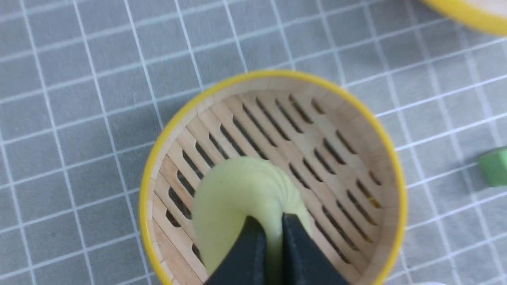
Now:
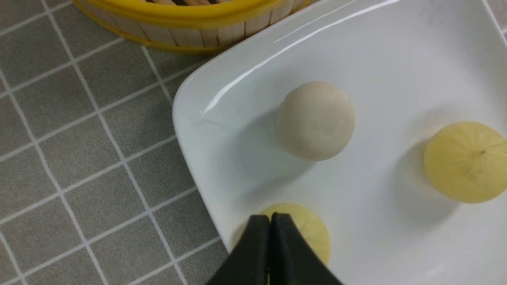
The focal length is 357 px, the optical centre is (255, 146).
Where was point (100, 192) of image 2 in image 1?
out of view
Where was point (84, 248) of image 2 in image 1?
out of view
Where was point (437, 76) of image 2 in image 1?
out of view
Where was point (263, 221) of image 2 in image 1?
on the gripper
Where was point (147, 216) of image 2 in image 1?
out of view
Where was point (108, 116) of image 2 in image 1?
out of view
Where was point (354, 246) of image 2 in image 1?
out of view
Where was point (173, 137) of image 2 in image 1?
out of view
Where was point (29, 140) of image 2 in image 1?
out of view
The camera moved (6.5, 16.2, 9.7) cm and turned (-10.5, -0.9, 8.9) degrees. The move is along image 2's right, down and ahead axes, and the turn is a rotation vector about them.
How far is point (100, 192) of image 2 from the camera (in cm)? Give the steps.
In image 1: out of view, so can't triangulate
Depth by eye ≈ 25.8 cm
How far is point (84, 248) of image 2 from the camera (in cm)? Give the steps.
In image 1: out of view, so can't triangulate
Depth by eye ≈ 25.5 cm
